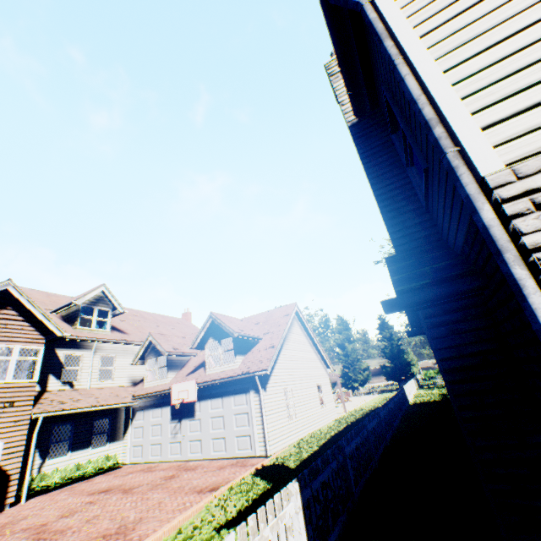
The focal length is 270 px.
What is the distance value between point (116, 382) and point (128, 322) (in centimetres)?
559

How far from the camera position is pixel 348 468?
5809 mm

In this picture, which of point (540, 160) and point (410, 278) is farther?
point (410, 278)

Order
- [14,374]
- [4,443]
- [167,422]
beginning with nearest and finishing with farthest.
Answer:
1. [4,443]
2. [14,374]
3. [167,422]

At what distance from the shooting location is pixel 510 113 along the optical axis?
6.03ft

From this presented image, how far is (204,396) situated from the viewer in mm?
14305

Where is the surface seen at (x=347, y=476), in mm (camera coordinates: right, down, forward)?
(1636, 4402, 5785)

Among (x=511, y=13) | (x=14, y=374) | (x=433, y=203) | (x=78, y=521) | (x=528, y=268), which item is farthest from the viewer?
(x=14, y=374)

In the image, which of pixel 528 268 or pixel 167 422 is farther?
pixel 167 422

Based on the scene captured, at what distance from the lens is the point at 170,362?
54.2 feet

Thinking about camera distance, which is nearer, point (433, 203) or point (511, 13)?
point (511, 13)

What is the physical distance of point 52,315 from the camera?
16.5 meters

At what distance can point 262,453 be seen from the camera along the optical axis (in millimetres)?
11891

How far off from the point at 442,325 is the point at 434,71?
245 cm

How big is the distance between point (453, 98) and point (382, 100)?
2801 mm

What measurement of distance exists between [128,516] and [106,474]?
7994 mm

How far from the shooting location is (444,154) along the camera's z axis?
2.03 m

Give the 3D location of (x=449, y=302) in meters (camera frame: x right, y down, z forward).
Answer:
(1.91, 0.34, 2.90)

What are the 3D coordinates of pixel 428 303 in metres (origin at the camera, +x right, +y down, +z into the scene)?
(1.62, 0.34, 2.78)

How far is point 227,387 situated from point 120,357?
27.9 feet

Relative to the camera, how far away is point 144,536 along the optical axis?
6.39 metres

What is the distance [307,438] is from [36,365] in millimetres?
13624

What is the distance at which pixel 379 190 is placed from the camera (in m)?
4.39
